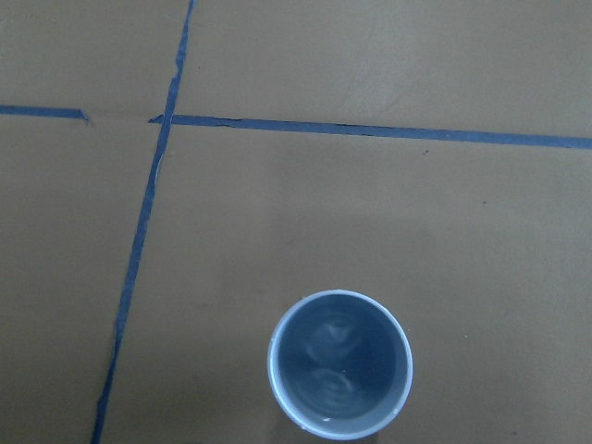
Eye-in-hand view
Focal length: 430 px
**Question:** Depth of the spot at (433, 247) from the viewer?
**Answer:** 35.1 cm.

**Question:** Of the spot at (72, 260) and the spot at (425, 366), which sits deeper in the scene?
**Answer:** The spot at (72, 260).

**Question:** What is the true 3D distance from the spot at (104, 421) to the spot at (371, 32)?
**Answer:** 41.4 cm.

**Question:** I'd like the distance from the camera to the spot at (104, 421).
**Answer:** 33.8 cm.

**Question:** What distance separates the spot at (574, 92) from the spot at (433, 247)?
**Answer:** 19.2 cm.

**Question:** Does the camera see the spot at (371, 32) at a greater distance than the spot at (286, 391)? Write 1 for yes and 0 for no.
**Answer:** 1

